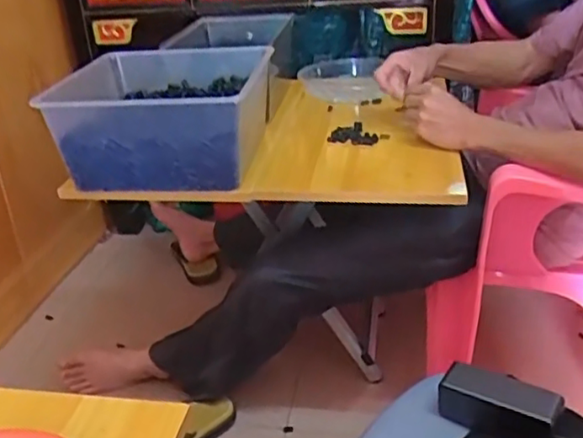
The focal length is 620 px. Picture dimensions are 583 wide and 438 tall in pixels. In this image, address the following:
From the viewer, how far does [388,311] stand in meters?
1.430

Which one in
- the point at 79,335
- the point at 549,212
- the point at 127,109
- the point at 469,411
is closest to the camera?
the point at 469,411

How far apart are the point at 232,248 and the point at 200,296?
0.147 m

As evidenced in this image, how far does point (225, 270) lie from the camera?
1.671 m

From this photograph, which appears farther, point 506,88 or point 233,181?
point 506,88

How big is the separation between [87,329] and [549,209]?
1111 mm

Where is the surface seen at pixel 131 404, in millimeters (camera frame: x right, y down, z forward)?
(-133, 155, 518)

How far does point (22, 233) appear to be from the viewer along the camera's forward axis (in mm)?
1479

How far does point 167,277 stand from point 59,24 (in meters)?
0.686

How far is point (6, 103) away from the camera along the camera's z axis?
1.363 metres

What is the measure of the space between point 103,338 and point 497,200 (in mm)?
1041

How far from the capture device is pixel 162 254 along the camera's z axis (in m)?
1.644

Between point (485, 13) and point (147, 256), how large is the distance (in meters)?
1.001

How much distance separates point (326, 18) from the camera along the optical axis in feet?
5.088

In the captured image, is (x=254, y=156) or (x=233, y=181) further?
(x=254, y=156)

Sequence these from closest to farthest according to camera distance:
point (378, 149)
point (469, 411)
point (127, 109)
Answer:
point (469, 411) → point (127, 109) → point (378, 149)

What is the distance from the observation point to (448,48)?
108.4 cm

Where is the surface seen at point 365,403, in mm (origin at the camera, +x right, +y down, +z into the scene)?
(138, 344, 1160)

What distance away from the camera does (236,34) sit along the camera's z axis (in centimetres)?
137.6

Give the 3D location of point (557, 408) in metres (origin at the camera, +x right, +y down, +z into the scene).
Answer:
(0.288, 0.205, 0.675)

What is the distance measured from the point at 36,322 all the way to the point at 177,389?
1.616ft

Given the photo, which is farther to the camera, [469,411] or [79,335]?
[79,335]

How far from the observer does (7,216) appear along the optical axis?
1.427 m
